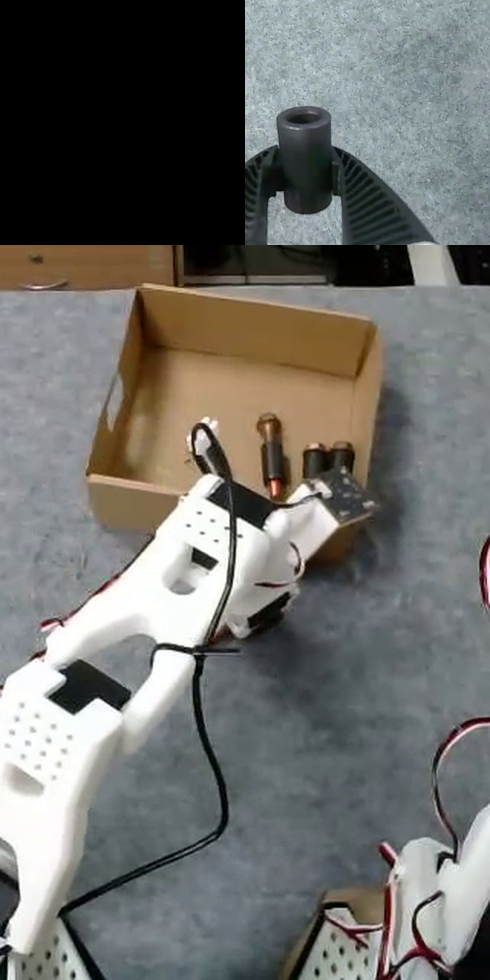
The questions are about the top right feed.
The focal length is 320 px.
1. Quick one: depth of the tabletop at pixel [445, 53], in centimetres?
27.4 centimetres
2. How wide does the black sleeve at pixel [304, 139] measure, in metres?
0.019 metres
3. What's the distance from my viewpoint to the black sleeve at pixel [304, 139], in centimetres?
11.8 centimetres
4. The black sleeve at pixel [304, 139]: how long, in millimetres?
43 millimetres
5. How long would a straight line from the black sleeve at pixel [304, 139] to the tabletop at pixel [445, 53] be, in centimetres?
20.0 centimetres
